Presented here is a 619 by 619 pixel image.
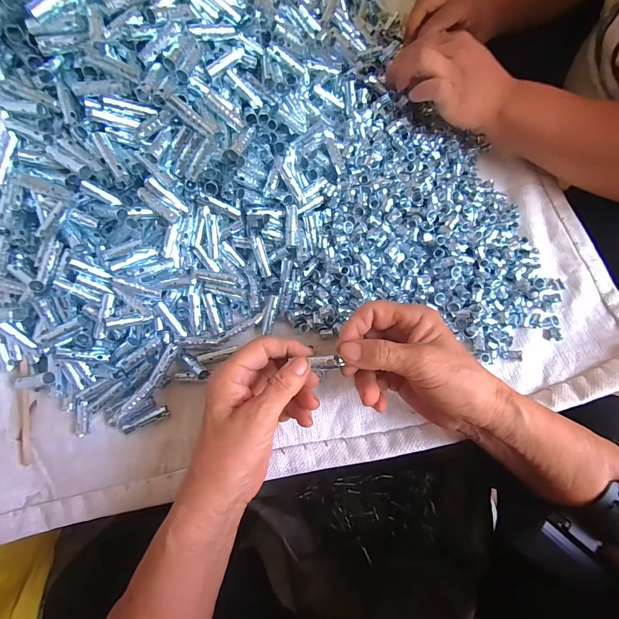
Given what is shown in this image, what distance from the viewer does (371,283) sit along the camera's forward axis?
32.4cm

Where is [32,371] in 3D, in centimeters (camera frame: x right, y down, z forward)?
(-25.1, 5.6, 30.2)

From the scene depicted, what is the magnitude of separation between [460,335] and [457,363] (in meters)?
0.11

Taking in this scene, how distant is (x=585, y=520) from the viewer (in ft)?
0.76

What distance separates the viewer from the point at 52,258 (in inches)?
10.98

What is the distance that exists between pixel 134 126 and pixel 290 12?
20.8 cm

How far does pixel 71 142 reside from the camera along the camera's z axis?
0.27 m

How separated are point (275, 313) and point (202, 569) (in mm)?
198

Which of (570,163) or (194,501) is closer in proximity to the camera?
(194,501)

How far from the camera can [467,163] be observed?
0.39 metres

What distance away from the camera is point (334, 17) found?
0.40 metres

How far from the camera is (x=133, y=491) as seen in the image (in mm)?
279

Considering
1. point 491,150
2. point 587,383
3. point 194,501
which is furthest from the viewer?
point 491,150

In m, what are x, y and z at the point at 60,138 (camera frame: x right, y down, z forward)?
(-0.203, -0.139, 0.272)

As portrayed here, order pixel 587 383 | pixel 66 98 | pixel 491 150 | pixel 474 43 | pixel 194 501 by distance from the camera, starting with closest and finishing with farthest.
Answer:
1. pixel 194 501
2. pixel 66 98
3. pixel 587 383
4. pixel 474 43
5. pixel 491 150

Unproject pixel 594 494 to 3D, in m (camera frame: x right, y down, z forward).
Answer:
(0.193, 0.125, 0.225)

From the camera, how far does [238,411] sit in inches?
8.84

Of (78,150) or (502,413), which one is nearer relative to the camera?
(502,413)

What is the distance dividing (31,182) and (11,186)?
0.045ft

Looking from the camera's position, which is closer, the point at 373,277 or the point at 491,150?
the point at 373,277

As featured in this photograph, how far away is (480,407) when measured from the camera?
8.75 inches

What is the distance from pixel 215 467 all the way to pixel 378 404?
122 mm

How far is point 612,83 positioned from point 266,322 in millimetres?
538
